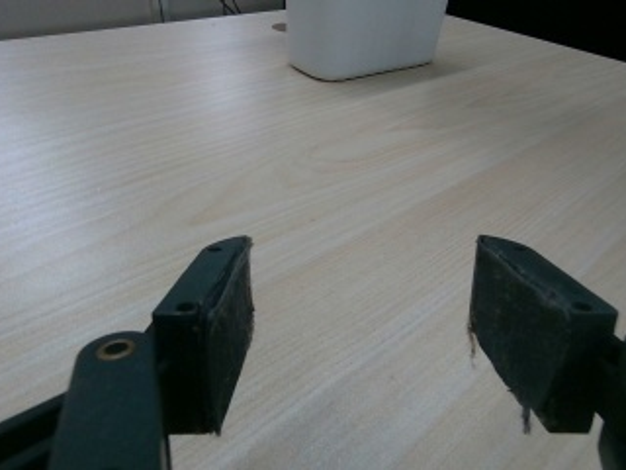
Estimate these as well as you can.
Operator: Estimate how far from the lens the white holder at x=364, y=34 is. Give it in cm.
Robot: The camera is 33.6 cm from the white holder at x=364, y=34.
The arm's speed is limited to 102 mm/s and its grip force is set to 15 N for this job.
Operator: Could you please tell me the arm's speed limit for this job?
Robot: 102 mm/s
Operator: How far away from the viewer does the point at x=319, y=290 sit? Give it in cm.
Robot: Maybe 17.0 cm.
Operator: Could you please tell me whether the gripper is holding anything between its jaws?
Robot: No, nothing is held.
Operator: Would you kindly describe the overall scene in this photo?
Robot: The view looks across a pale surface with a wood-grain pattern. Dark, worn-looking gripper parts reach in from the lower left and right, and the lower part of a white object with rounded corners stands near the far side. Some thin dark cables can be seen in the background at the top left.
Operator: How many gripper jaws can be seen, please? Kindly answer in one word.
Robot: Two
